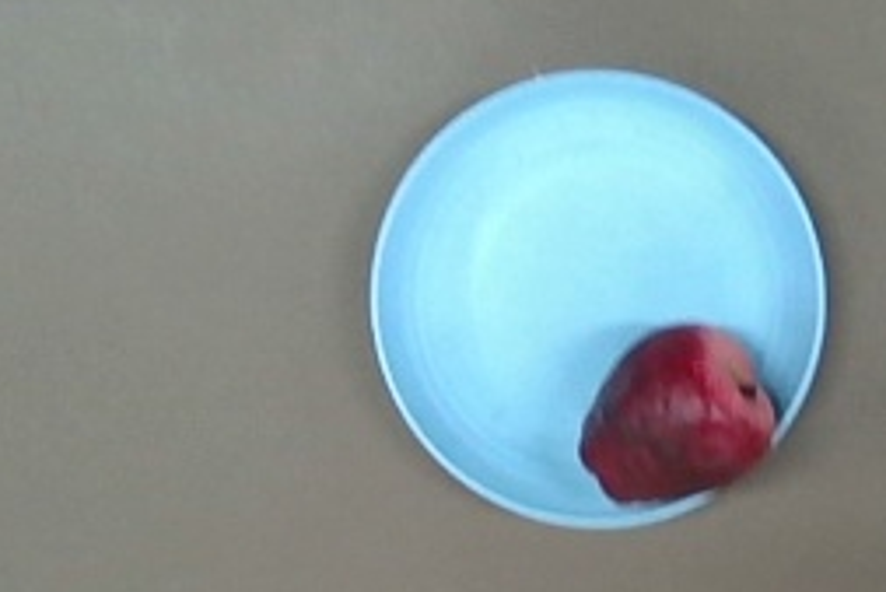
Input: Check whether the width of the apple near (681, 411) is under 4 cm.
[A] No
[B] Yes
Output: A
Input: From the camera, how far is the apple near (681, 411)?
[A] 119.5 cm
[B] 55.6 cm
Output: B
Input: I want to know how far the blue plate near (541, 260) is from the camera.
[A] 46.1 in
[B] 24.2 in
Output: B
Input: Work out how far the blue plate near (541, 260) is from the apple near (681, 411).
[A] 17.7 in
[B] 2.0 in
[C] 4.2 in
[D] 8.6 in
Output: C
